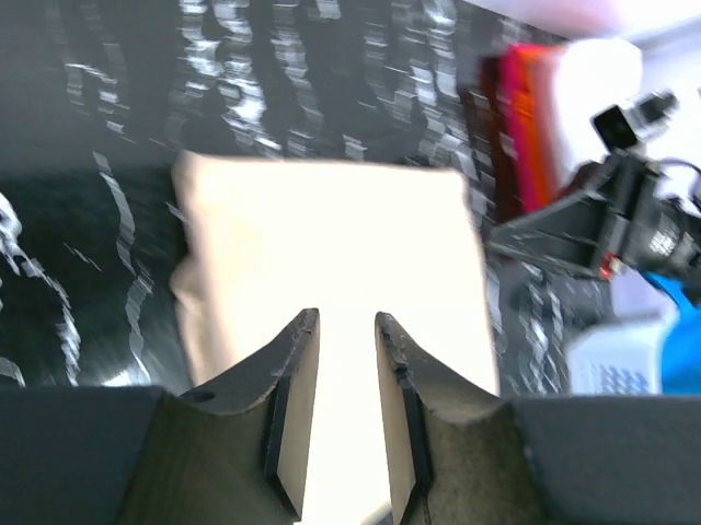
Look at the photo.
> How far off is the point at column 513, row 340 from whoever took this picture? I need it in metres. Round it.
0.44 m
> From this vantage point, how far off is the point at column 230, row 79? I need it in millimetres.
230 mm
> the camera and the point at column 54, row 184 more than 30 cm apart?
no
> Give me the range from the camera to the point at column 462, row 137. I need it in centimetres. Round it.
38 cm
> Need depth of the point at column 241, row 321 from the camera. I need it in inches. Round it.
9 in
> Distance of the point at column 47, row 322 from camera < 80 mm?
no
